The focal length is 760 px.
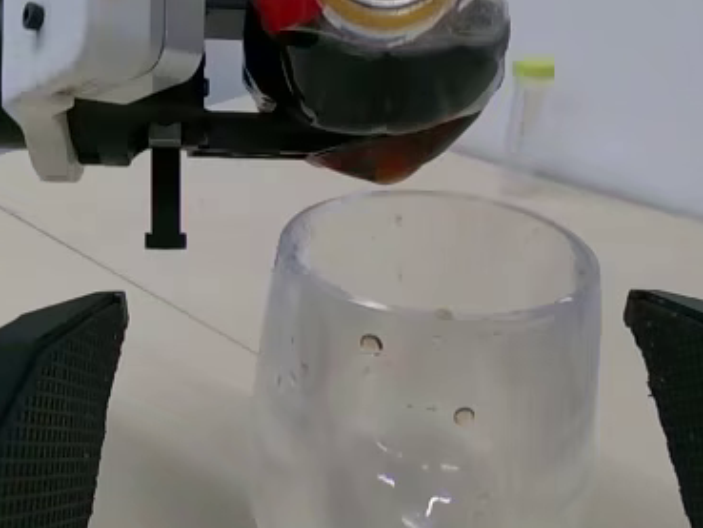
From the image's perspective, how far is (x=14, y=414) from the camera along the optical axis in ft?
0.21

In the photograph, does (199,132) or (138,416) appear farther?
(138,416)

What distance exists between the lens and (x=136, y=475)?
31.4cm

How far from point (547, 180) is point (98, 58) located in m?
0.57

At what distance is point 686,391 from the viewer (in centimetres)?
9.2

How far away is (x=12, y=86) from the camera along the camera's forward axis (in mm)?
149

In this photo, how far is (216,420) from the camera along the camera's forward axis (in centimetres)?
35.1

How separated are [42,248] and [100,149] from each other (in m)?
0.35

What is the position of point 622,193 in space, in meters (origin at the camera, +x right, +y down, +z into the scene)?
(0.226, -0.059, 0.638)

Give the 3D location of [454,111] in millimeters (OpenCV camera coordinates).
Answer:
(23, -34, 169)

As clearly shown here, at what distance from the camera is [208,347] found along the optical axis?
1.335ft

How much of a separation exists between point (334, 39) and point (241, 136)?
51 millimetres

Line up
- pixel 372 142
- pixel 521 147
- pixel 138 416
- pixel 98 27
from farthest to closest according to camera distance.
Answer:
pixel 521 147 → pixel 138 416 → pixel 372 142 → pixel 98 27

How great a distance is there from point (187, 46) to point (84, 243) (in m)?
0.40

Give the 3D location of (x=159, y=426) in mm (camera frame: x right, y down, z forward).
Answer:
(-90, 76, 344)

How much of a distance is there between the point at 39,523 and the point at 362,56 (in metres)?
0.11

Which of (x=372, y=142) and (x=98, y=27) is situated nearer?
(x=98, y=27)

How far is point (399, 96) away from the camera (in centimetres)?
16.1

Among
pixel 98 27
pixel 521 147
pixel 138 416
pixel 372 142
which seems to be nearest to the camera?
pixel 98 27

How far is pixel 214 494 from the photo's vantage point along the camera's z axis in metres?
0.31

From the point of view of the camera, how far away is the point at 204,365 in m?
0.39

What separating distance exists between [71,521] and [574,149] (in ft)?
2.05
